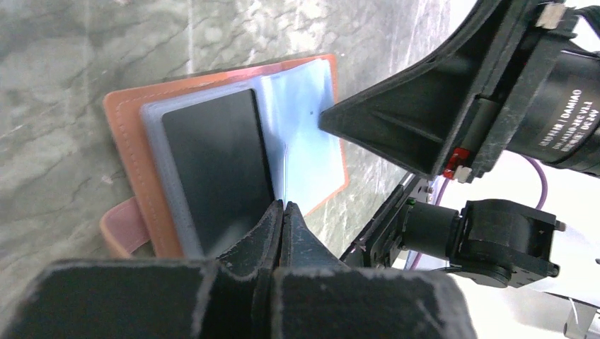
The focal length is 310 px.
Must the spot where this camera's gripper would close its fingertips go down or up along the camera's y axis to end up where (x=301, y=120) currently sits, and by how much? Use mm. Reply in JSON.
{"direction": "up", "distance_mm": 50}

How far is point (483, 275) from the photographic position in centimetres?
30.4

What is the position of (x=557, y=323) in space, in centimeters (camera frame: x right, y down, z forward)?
(65.0, 38.2, 76.0)

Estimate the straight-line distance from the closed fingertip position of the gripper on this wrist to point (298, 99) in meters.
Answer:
0.076

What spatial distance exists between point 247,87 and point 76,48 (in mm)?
74

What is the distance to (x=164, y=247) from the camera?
0.137 meters

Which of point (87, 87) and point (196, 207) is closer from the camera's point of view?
point (87, 87)

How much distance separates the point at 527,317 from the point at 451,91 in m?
0.955

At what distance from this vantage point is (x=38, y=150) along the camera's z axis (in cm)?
10.0

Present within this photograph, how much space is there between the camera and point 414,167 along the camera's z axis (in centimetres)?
18.1

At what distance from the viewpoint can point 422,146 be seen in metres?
0.181

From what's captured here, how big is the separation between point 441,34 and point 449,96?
1.099 feet

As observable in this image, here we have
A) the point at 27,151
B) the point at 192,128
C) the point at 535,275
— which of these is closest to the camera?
the point at 27,151

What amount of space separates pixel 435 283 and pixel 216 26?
5.87 inches

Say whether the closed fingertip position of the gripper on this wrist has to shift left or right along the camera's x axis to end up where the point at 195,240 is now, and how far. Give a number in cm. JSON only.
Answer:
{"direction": "left", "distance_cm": 4.4}

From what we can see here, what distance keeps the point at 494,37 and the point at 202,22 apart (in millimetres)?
135

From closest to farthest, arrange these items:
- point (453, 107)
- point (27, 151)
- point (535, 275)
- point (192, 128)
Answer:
point (27, 151) → point (192, 128) → point (453, 107) → point (535, 275)

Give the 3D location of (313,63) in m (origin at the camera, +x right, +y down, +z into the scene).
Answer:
(0.010, -0.071, 0.201)

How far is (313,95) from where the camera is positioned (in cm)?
20.3

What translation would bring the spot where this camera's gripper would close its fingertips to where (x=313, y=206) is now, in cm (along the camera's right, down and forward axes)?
(1.7, 0.9, 7.9)

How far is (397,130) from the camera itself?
18.6 centimetres

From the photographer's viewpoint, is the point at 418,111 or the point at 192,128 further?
the point at 418,111

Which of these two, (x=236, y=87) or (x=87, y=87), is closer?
(x=87, y=87)

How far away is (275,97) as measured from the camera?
17.6 cm

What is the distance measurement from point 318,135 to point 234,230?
3.50 inches

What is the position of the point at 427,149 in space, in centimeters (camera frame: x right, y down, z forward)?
(7.6, -1.3, 18.0)

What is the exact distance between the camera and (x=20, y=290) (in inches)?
4.01
